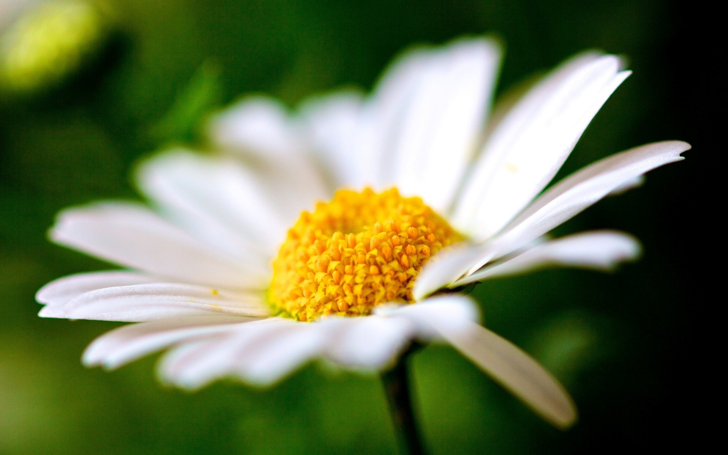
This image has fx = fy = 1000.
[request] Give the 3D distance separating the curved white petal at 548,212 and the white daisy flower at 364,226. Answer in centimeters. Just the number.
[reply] 1.9
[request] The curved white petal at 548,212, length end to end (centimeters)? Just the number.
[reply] 2.0
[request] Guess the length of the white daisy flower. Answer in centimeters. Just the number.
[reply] 5.3
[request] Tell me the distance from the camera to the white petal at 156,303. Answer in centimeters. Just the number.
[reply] 6.6
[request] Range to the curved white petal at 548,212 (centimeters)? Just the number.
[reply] 6.4
